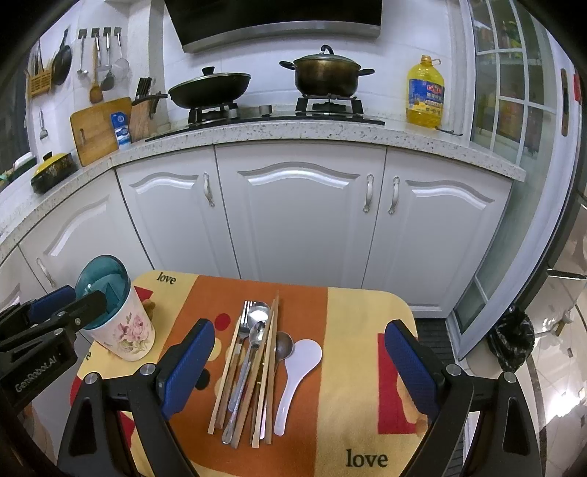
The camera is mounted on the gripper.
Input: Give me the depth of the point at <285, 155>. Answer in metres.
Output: The point at <285, 155> sits 0.528 m from the camera.
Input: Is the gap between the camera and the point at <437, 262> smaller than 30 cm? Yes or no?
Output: No
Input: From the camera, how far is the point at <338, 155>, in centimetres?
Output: The distance from the camera to the point at <338, 155> is 50.7 cm.
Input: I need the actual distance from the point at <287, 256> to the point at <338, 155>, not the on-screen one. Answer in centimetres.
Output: A string stretched from the point at <287, 256> to the point at <338, 155> would measure 36.3 cm.
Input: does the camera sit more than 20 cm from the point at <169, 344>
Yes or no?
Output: Yes
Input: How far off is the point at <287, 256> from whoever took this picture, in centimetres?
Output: The point at <287, 256> has a depth from the camera of 74.2 cm.
